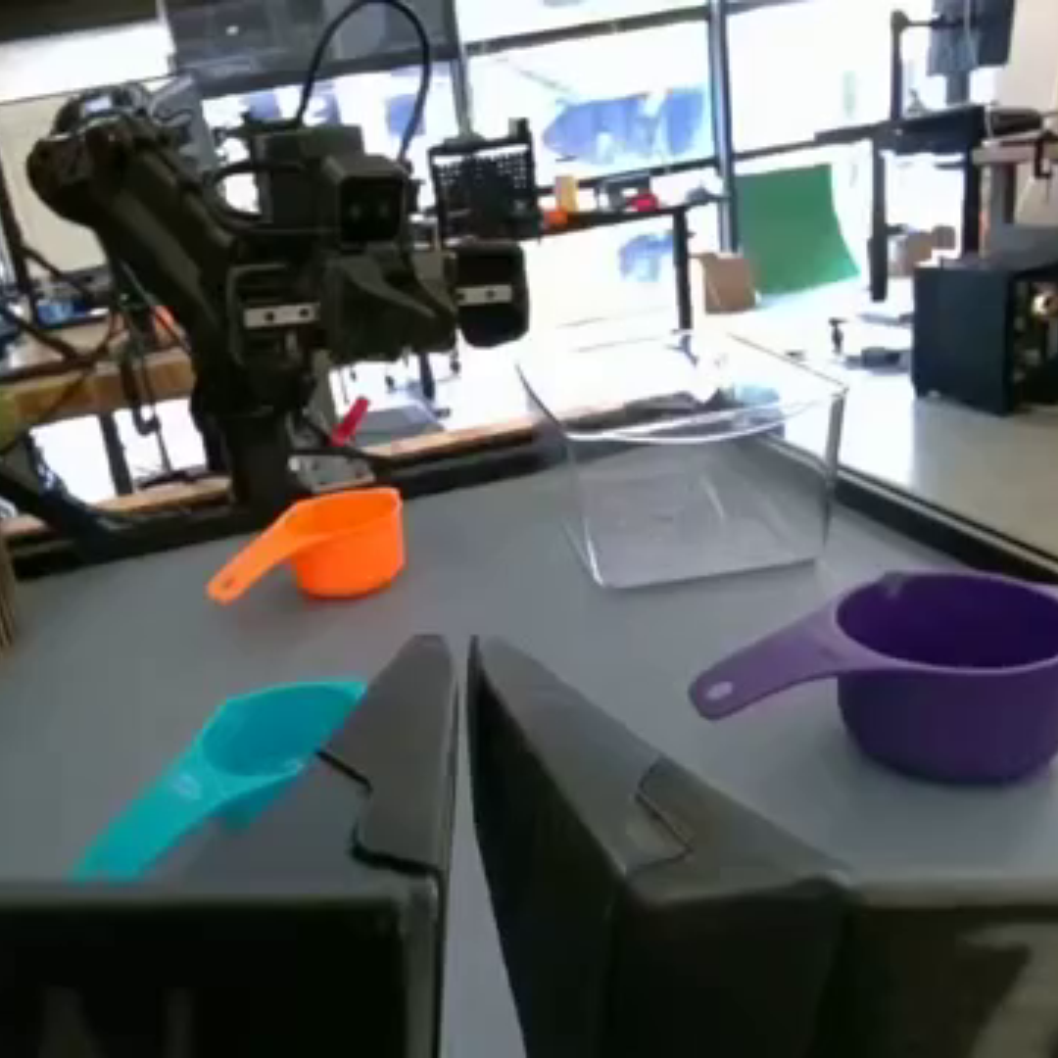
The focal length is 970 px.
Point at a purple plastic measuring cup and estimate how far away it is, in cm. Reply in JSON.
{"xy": [936, 636], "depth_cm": 39.1}
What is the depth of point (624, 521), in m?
0.549
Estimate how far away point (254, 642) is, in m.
0.581
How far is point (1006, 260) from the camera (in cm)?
306.4
